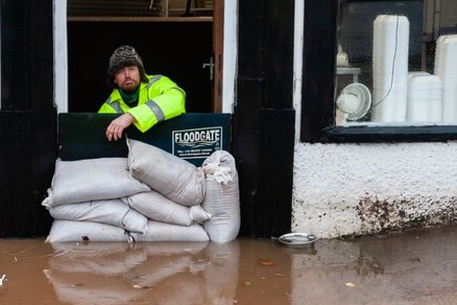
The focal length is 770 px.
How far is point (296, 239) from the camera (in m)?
5.38
